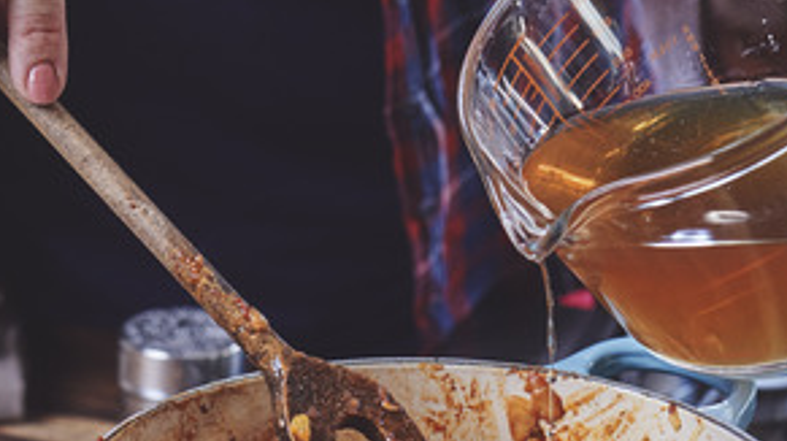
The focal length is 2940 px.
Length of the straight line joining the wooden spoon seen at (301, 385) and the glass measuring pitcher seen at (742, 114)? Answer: 178mm.
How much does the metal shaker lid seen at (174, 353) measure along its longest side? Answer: 48mm.
